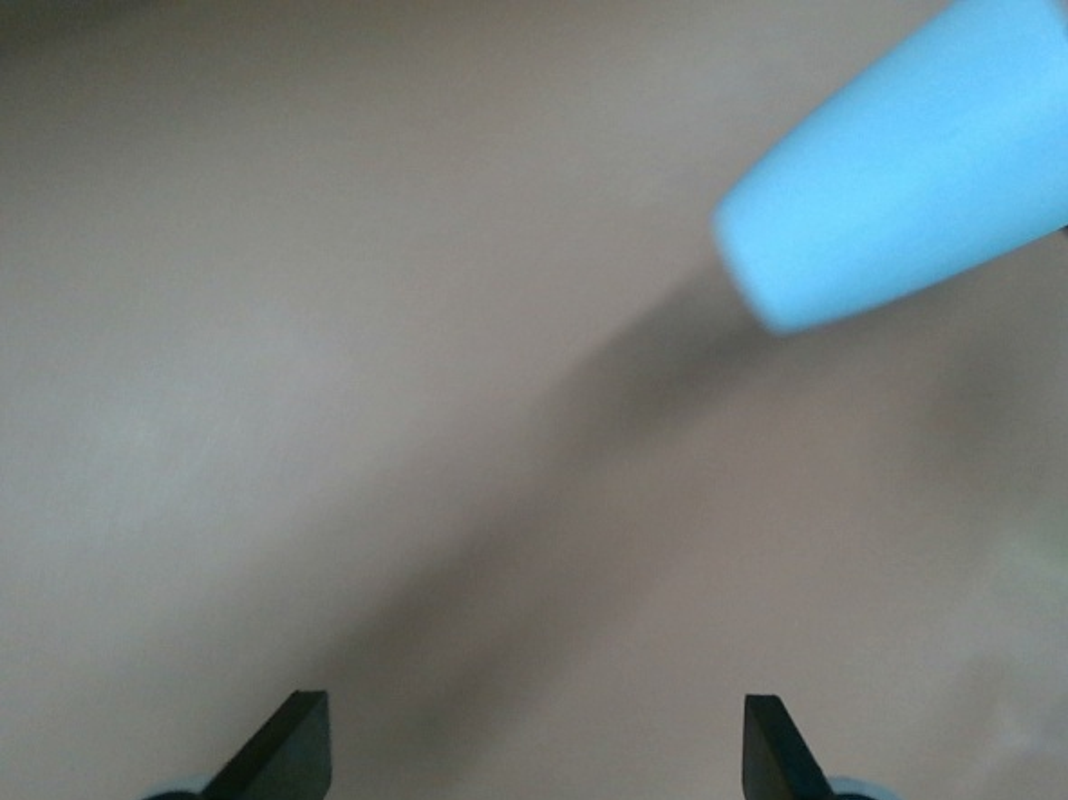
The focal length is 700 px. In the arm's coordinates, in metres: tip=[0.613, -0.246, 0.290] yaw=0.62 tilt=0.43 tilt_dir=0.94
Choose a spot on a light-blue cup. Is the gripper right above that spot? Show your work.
Light-blue cup: pixel (982, 136)
Where the gripper would land: (380, 564)
Error right in the picture: about 0.137 m
Error up in the picture: about 0.154 m
Picture right, in the arm's axes = (cos(yaw), sin(yaw)) = (cos(0.62), sin(0.62)) = (0.814, 0.581)
Picture up, in the arm's axes = (-sin(yaw), cos(yaw)) = (-0.581, 0.814)
Move = error right * picture right + error up * picture up = 0.137 * (0.814, 0.581) + 0.154 * (-0.581, 0.814) = (0.022, 0.205) m
Target = tip + move = (0.613, -0.246) + (0.022, 0.205) = (0.635, -0.041) m
Length of the move = sqrt(0.022^2 + 0.205^2) = 0.206 m
Lined up (within 0.02 m)? 0.206 >= 0.02, so no
